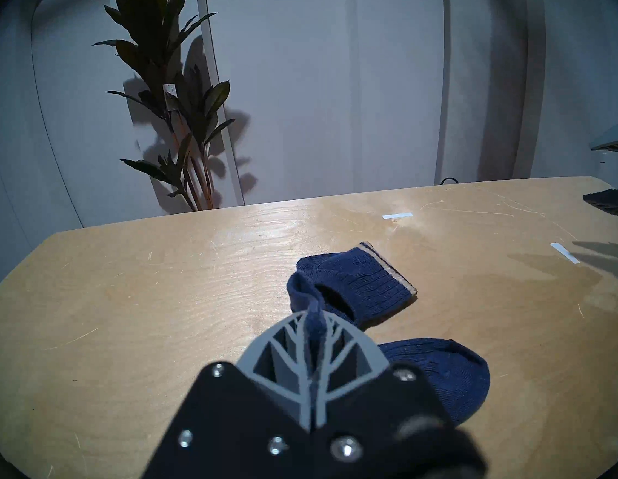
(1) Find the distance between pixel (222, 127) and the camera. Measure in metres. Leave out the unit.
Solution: 1.41
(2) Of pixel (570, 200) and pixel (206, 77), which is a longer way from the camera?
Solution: pixel (206, 77)
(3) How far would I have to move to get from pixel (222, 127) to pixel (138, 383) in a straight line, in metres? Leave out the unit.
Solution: 1.45
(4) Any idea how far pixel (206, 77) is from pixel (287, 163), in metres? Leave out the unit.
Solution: 0.70
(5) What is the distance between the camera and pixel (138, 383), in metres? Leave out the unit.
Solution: 0.19
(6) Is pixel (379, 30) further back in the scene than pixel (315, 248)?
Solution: Yes
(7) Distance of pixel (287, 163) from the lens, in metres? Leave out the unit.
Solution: 1.79
